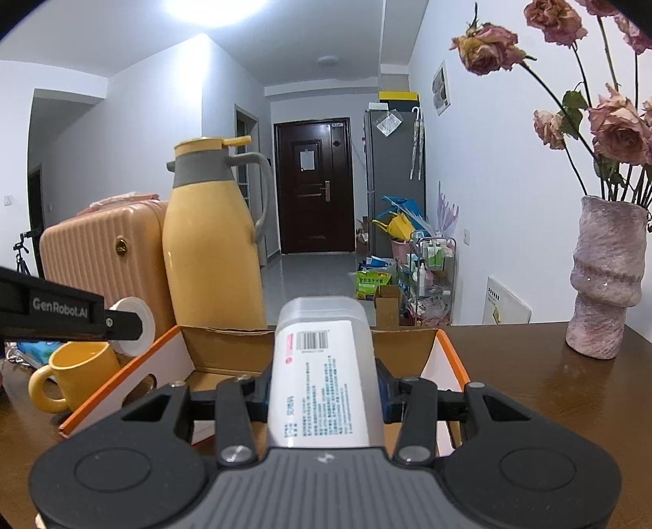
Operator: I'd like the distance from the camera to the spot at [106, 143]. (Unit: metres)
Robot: 2.337 m
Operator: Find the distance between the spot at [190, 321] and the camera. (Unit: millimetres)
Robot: 394 mm
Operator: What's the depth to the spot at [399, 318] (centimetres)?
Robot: 218.8 cm
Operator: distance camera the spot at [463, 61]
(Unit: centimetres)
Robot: 21.2 cm
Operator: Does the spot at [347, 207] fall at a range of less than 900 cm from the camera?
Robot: yes
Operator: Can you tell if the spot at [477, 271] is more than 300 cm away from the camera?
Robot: no
